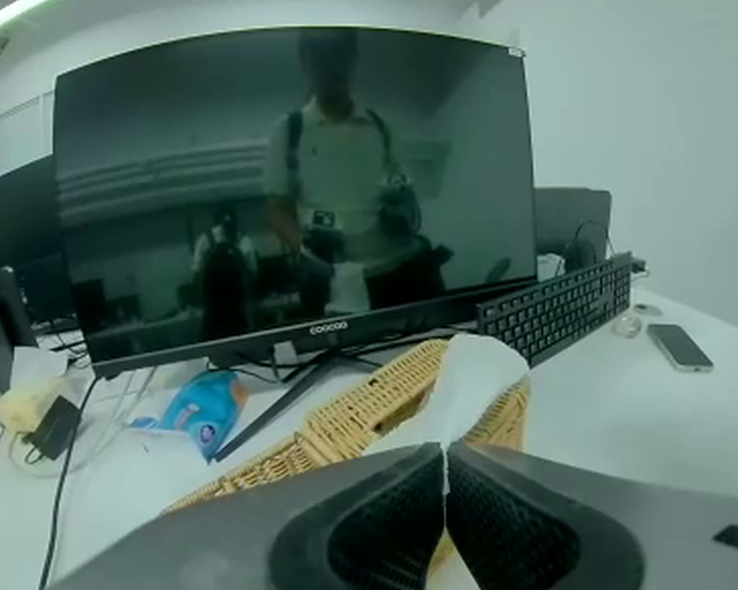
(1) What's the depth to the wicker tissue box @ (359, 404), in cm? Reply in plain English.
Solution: The wicker tissue box @ (359, 404) sits 25.8 centimetres from the camera.
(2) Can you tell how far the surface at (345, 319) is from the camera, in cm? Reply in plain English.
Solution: From the viewpoint of this photo, the surface at (345, 319) is 37.2 centimetres away.
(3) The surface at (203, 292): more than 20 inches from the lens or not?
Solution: no
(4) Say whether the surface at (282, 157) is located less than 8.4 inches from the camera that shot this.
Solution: no
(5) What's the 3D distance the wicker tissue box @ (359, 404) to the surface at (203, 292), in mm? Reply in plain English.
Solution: From the wicker tissue box @ (359, 404) to the surface at (203, 292) it is 218 millimetres.
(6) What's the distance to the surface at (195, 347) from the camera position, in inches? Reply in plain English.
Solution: Looking through the camera, the surface at (195, 347) is about 13.8 inches away.
